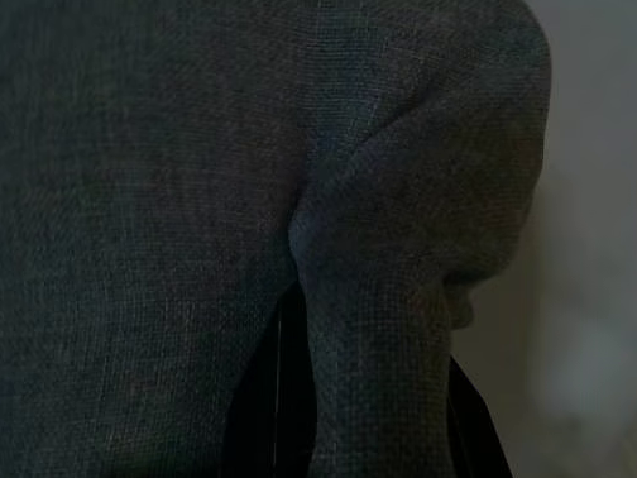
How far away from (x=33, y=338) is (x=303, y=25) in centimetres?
8.3

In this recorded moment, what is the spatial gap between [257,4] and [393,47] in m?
0.03

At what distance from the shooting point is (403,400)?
7.0 cm

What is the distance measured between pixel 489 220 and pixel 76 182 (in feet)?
0.26

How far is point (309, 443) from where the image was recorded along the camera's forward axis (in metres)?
0.07

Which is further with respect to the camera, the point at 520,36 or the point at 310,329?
the point at 520,36

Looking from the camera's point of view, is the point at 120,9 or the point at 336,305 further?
the point at 120,9

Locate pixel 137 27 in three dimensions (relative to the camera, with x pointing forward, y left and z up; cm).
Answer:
(10.4, 3.8, 4.4)

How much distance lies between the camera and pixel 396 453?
2.65 inches

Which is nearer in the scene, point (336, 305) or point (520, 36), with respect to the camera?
point (336, 305)

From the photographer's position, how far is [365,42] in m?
0.11

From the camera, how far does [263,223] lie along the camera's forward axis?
101mm

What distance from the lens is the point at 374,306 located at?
74 millimetres

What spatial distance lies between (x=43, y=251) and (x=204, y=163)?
0.03m

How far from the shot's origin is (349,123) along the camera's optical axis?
10.6cm

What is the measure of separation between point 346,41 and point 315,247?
4.8cm

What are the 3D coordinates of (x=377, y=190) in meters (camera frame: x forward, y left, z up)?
(0.094, -0.011, 0.009)

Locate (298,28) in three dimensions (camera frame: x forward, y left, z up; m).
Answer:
(0.110, 0.004, 0.045)

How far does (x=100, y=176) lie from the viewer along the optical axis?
3.77 inches

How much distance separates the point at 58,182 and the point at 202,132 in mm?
29

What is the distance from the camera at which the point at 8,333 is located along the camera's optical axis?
95mm
